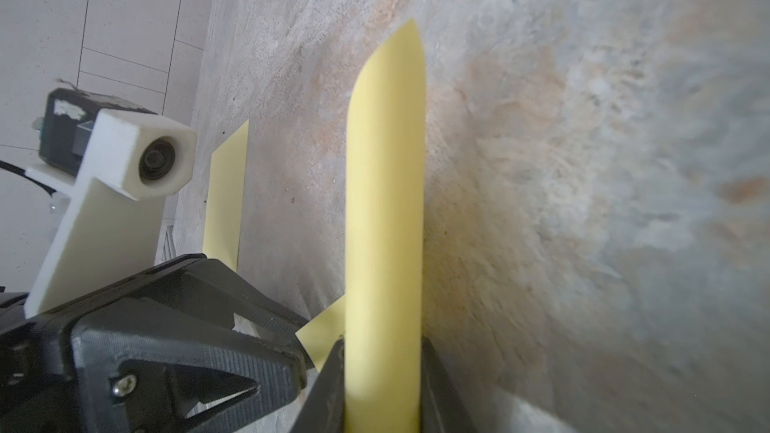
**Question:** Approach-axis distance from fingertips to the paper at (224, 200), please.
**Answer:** 20 cm.

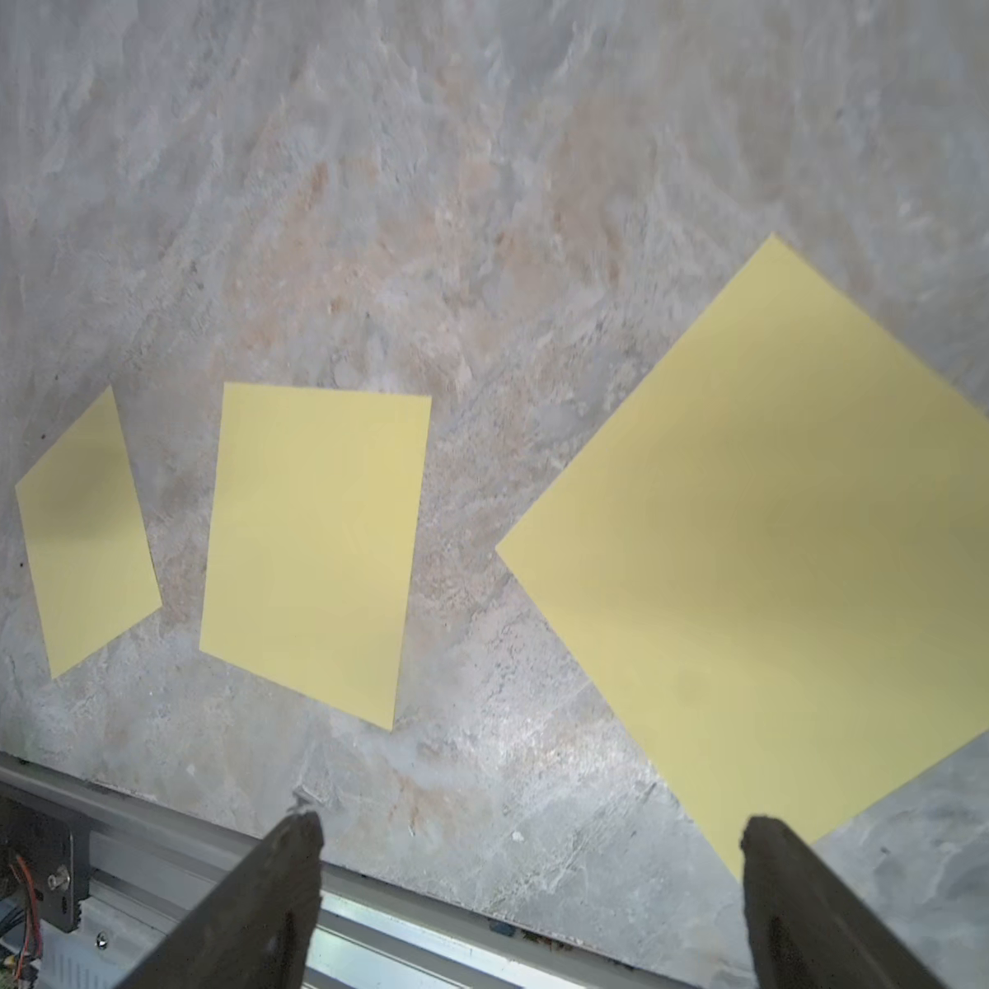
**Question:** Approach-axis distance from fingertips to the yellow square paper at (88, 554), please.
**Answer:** 26 cm.

